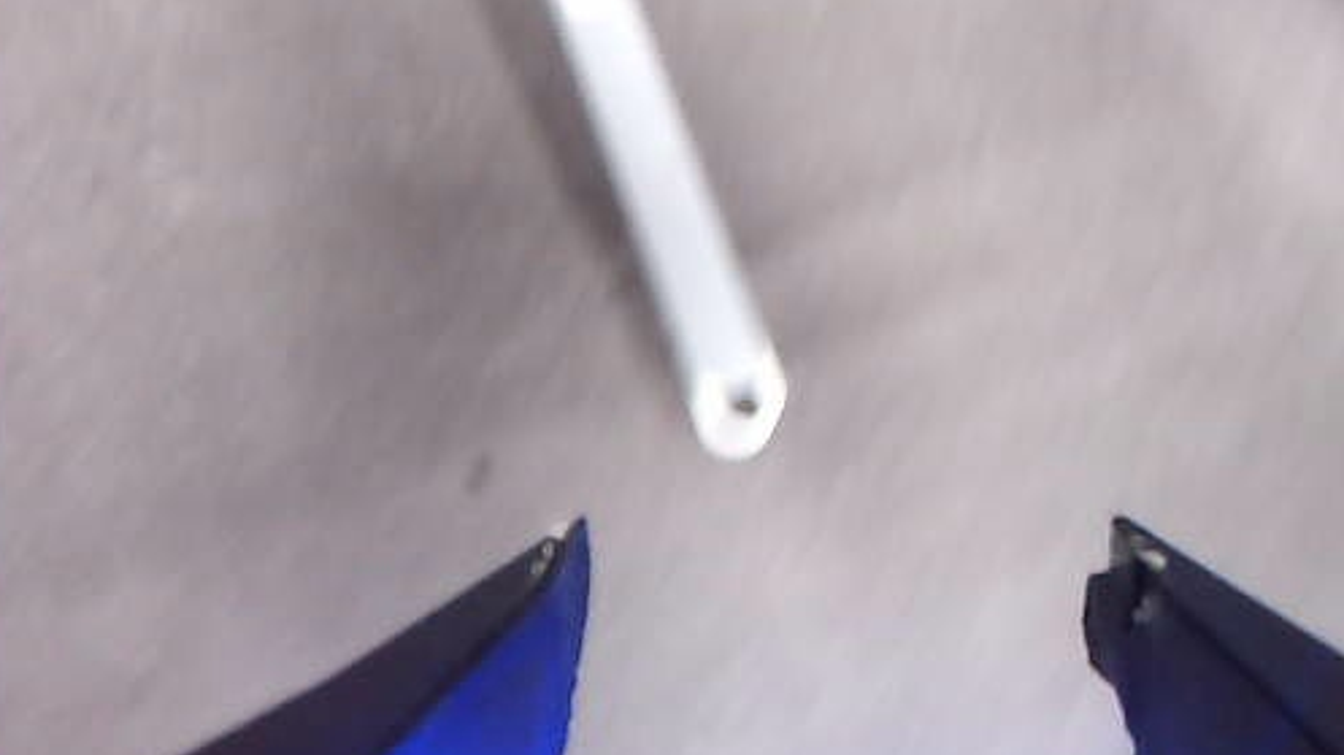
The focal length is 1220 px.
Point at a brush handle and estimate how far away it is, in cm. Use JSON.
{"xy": [728, 366], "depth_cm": 29.6}
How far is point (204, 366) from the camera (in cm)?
28.0
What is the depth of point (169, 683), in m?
0.258
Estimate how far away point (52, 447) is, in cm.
26.9
